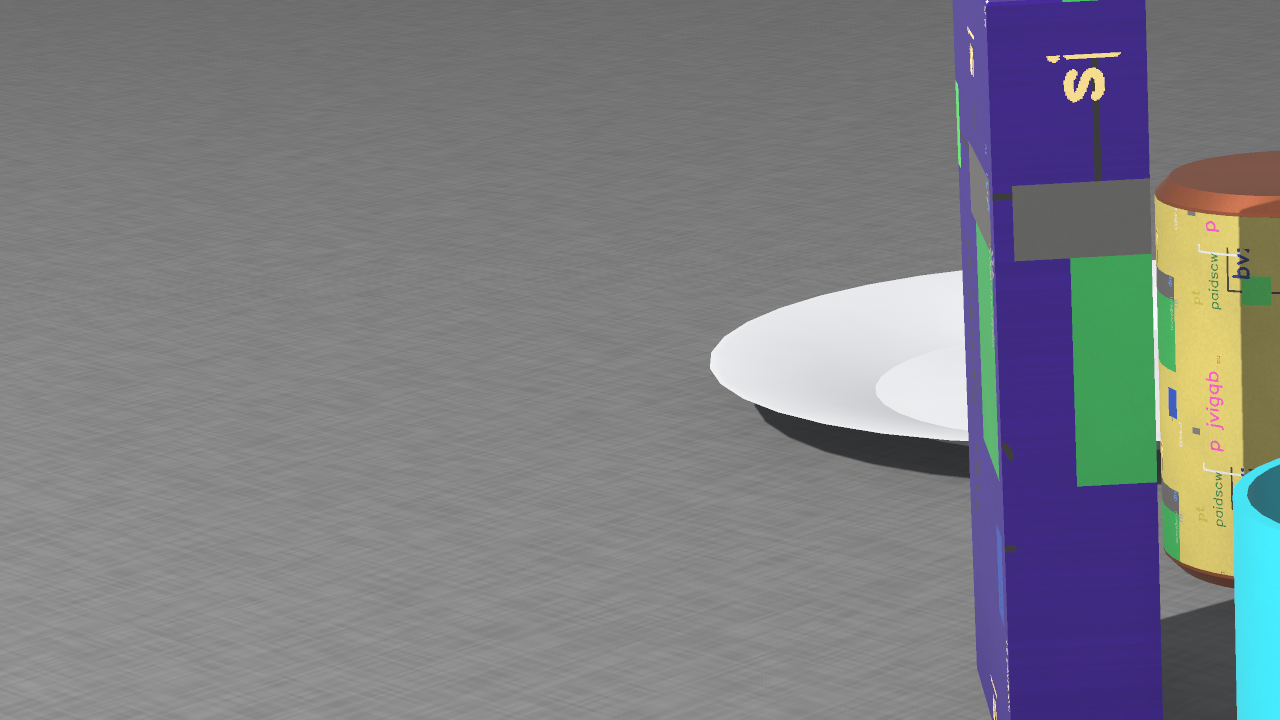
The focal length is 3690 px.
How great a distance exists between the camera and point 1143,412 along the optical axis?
2.762 ft

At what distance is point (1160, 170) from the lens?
1.60 m

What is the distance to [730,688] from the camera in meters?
0.95

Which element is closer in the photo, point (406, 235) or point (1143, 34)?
point (1143, 34)

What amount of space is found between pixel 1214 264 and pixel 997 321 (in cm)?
16.8

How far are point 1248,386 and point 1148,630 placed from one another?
15.3 centimetres

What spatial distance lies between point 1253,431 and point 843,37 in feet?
3.46

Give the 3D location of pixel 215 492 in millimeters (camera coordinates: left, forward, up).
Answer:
(134, 1169, -42)

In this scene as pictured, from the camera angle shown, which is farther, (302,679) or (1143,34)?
(302,679)

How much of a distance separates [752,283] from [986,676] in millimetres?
515

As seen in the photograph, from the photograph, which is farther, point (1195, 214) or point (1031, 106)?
point (1195, 214)

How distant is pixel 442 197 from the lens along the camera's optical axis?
1.64 metres

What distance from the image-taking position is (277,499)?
115.6 cm

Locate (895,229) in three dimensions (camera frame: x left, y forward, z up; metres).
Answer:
(-0.105, 1.510, 0.053)

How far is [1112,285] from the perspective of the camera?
83.5 cm

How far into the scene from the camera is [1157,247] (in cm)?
101.3

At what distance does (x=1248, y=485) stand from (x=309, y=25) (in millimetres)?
1450

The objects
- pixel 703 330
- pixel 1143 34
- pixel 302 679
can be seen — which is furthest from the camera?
pixel 703 330

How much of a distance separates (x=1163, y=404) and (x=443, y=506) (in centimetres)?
23.9

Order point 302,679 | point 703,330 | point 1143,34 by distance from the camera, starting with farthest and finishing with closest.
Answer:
point 703,330, point 302,679, point 1143,34

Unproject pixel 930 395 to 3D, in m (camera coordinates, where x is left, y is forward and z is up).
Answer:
(-0.096, 1.222, -0.012)

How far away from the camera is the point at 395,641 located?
1007 mm

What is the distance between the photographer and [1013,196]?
0.83 m
